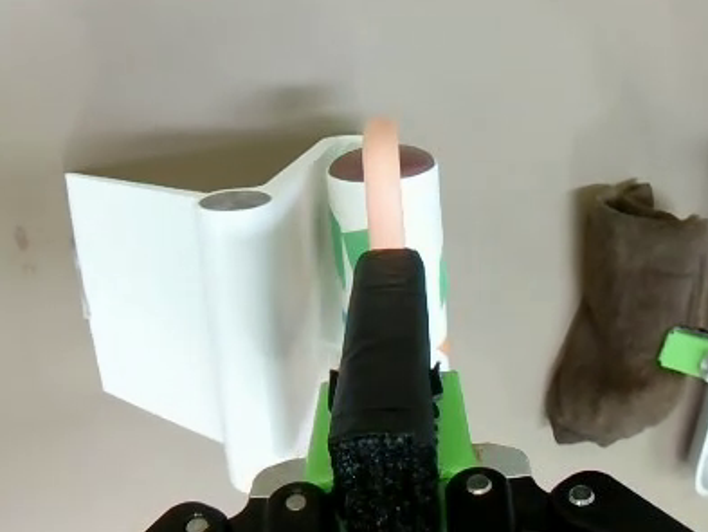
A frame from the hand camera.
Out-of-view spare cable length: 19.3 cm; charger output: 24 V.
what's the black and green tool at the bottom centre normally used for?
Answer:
Grasping and picking up objects
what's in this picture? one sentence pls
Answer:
A black and green gripper reaches in front of a white and green cylinder and a white panel with a tube-like part, with a bundled brown cloth off to the right, all on a pale surface.
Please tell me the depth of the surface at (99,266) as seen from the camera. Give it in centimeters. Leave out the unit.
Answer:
25.3
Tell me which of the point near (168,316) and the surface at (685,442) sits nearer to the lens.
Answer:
point near (168,316)
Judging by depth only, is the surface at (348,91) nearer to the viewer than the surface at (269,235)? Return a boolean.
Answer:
False
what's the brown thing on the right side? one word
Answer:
Cloth
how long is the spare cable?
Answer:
The spare cable is 19.3 cm long.
